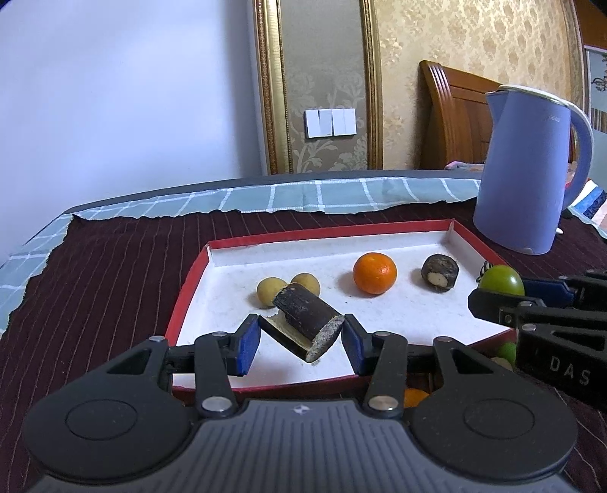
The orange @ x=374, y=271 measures four centimetres across.
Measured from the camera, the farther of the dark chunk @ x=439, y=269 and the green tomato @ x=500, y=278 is the dark chunk.
